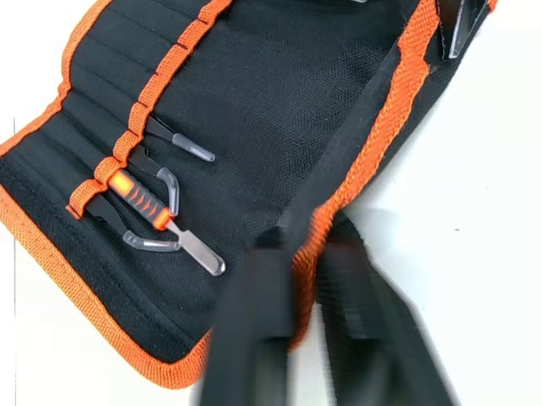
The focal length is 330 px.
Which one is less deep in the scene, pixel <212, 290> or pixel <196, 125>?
That would be pixel <212, 290>.
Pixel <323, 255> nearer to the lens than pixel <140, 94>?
Yes
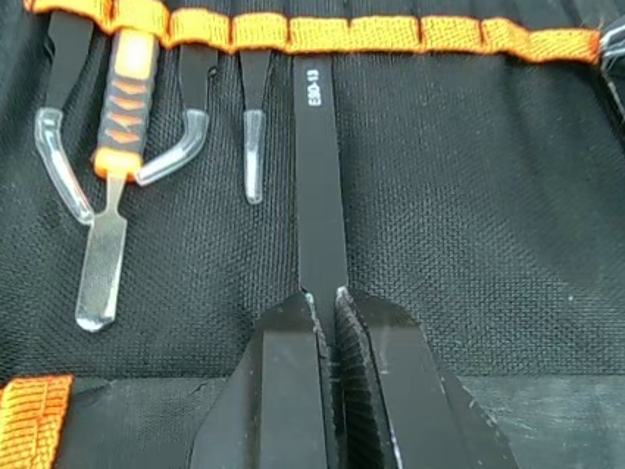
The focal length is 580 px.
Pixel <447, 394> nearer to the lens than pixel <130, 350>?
Yes
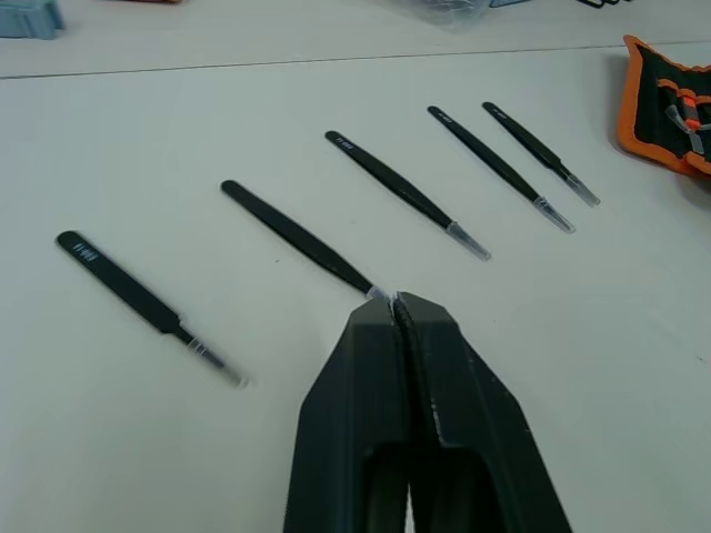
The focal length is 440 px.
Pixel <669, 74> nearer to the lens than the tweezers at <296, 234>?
No
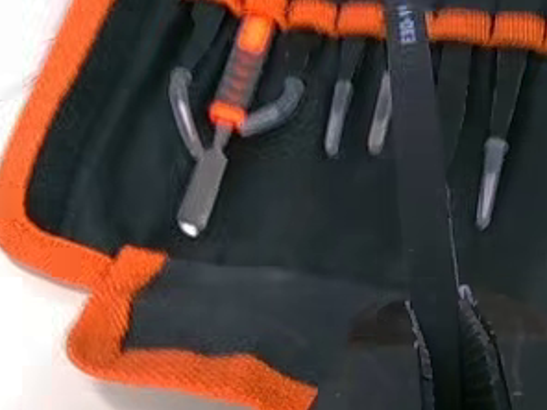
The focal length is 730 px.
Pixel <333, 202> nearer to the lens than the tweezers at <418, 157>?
No
